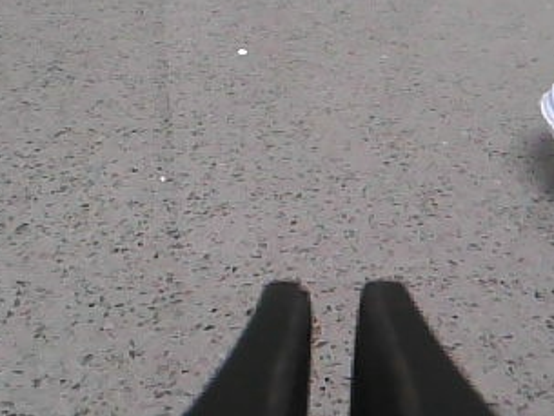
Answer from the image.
I'm wondering how far the surface at (42, 113) is from the surface at (197, 209).
Approximately 10.7 centimetres

Which of the surface at (197, 209) or the surface at (244, 100) is the shorter distance from the camera?
The surface at (197, 209)

Give an estimate of the distance between the surface at (117, 131) and the surface at (244, 100).
Approximately 6.0 centimetres

Does the surface at (42, 113) appear deeper in the image than the surface at (80, 19)? True or false?
False

Let me know the depth of the surface at (525, 235).
Approximately 30.5 centimetres

please estimate depth for the surface at (542, 371)
Approximately 24.7 centimetres

Quick sanity check: the surface at (117, 131) more than 60 centimetres out from the camera? True or false?
False

The surface at (80, 19) to the surface at (525, 235), how far?
Approximately 29.2 centimetres

